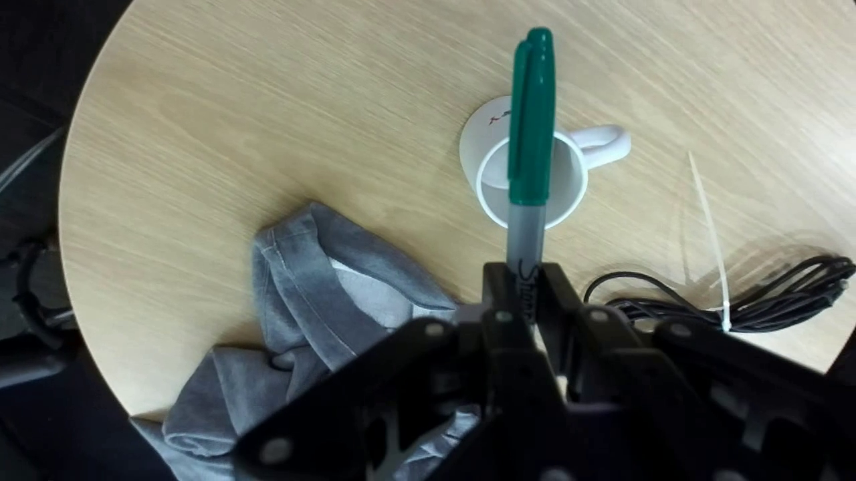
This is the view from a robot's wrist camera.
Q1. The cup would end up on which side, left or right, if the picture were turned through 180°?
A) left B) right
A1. A

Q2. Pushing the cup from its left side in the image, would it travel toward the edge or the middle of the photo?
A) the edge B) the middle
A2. A

